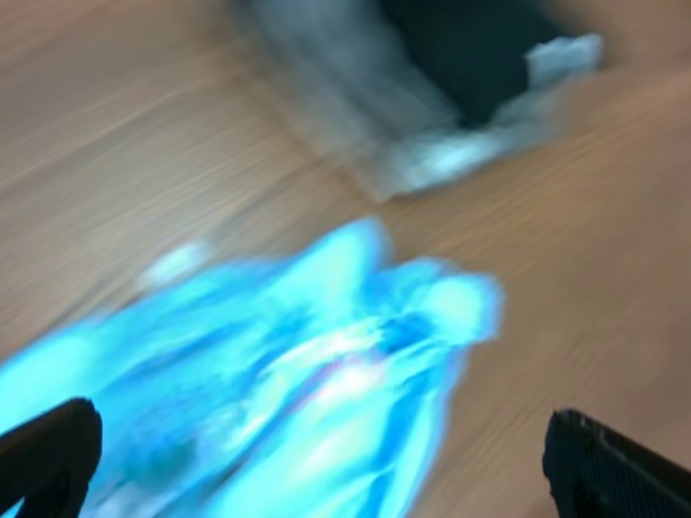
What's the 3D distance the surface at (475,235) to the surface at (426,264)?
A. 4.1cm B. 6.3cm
B.
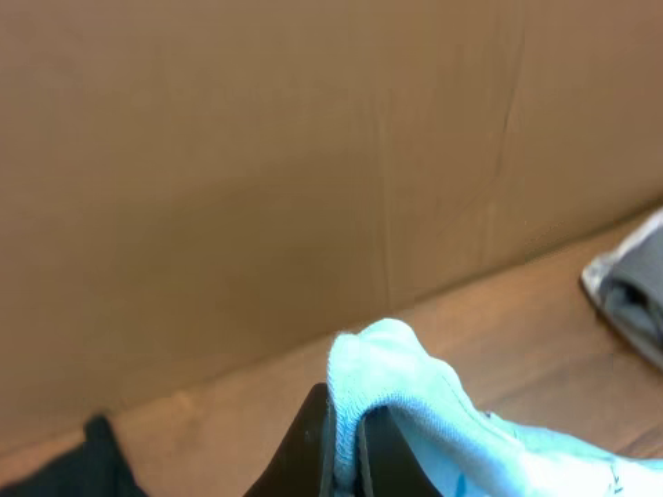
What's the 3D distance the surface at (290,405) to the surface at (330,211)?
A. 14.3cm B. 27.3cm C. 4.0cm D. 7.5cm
B.
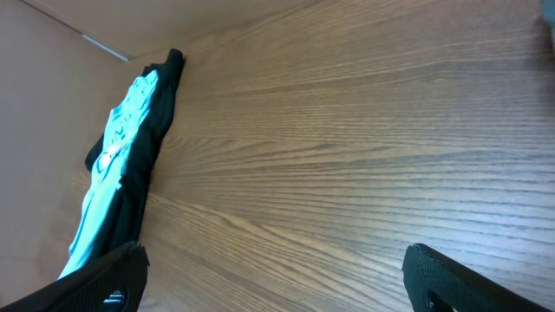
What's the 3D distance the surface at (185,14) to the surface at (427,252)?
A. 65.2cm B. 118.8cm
A.
